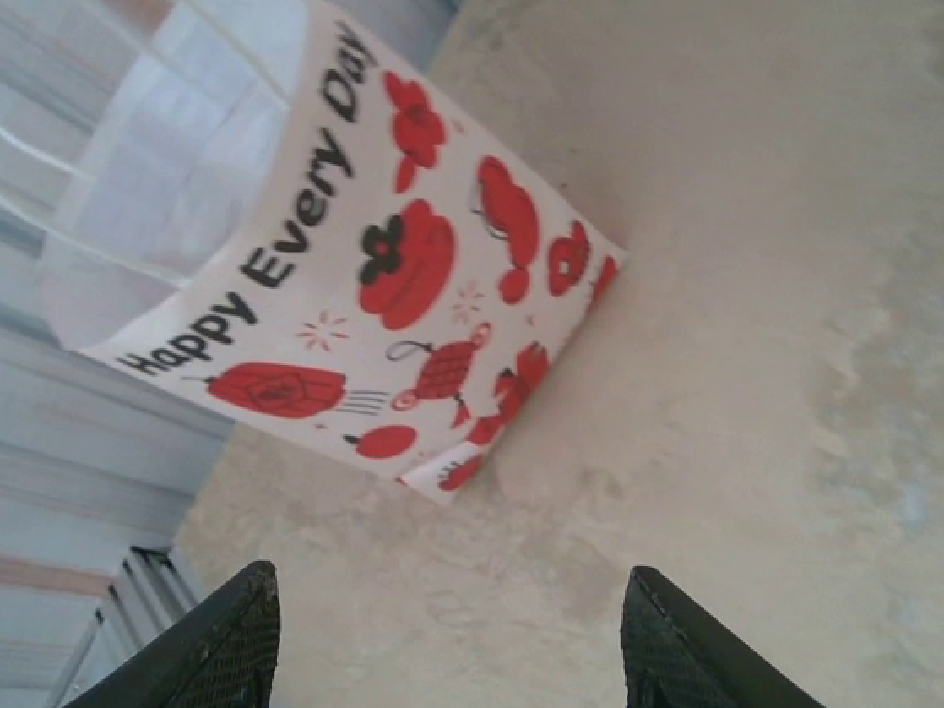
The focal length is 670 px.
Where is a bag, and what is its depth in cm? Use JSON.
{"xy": [362, 284], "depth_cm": 27.1}
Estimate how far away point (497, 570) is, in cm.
40.9
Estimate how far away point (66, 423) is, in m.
0.634
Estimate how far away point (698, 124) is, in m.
0.436
